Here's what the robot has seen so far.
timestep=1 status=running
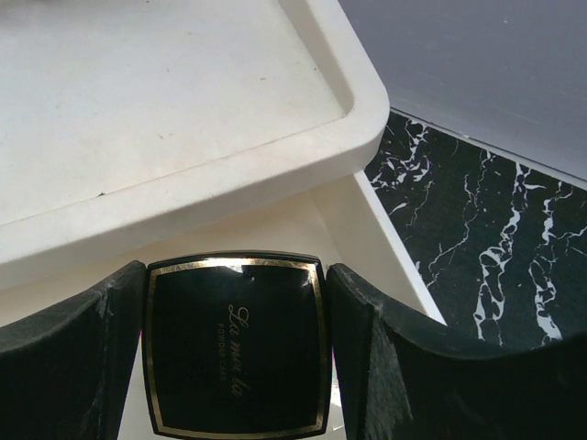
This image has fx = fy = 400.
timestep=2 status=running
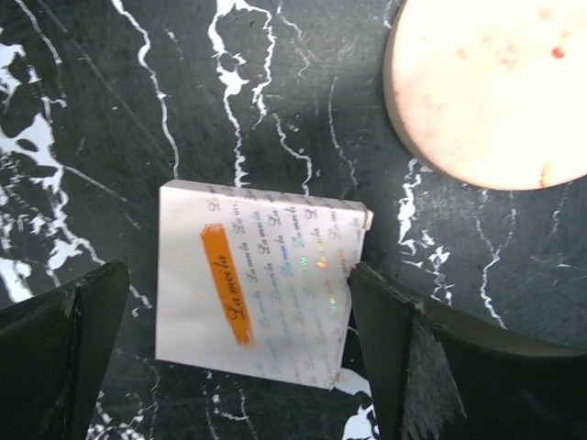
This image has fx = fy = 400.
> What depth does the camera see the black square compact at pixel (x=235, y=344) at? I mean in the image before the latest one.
123 mm
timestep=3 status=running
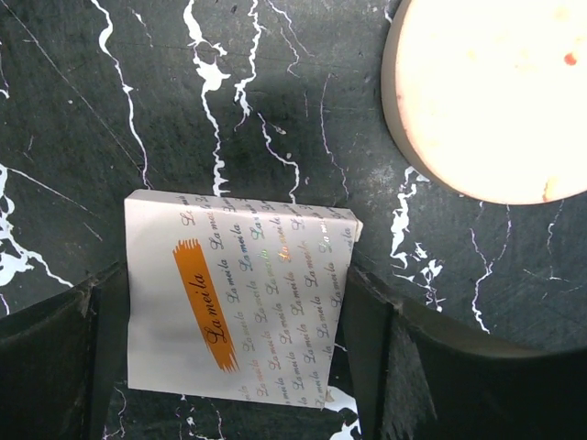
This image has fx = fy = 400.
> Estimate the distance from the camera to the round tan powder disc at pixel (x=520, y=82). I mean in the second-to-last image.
134 mm
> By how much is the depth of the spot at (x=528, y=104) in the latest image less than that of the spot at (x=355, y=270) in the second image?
21 mm
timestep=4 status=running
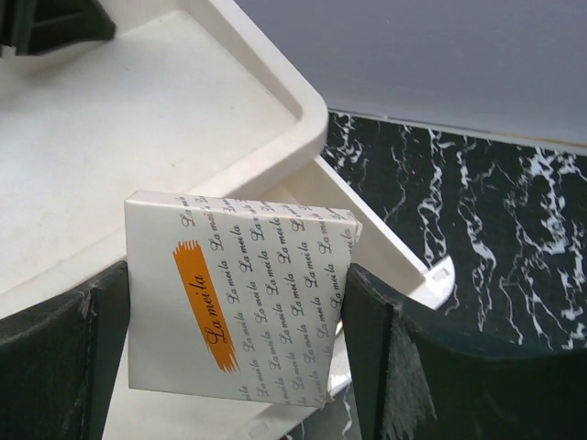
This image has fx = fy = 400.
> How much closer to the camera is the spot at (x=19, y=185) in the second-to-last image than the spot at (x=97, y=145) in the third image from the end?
22 mm
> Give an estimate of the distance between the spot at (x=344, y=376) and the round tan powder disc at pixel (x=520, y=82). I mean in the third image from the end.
134 mm
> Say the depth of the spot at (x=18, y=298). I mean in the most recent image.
182 mm
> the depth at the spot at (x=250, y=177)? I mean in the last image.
222 mm
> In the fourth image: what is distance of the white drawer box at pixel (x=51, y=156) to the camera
237 mm
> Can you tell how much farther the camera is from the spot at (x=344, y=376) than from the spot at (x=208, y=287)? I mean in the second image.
25 mm
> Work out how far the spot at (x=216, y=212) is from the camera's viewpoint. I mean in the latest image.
130 mm
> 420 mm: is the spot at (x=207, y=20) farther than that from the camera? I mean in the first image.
No
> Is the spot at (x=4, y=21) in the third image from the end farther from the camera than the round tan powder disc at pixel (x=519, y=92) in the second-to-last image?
Yes
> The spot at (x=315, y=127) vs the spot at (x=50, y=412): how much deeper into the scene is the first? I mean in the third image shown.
59 mm
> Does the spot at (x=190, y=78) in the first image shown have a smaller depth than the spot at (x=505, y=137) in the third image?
No
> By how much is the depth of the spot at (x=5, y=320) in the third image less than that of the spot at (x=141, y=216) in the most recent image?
46 mm
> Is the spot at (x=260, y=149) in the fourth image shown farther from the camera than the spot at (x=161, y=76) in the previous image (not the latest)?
Yes
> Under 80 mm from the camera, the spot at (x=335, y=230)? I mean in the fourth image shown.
No
